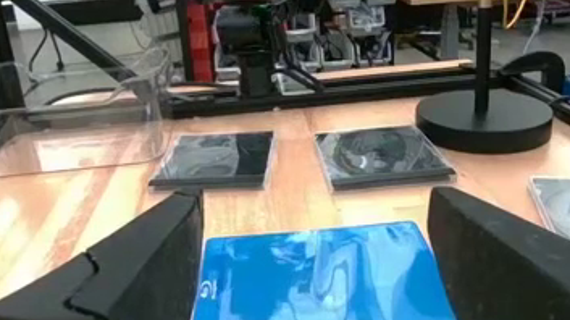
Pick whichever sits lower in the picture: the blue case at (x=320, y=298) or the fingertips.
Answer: The blue case at (x=320, y=298).
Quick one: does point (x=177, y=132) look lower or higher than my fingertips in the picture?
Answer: Higher.
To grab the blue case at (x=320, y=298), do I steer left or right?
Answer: Right.
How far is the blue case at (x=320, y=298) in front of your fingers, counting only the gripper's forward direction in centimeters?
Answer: About 20.1 cm.
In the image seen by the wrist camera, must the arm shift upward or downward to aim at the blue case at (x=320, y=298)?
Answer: Down.
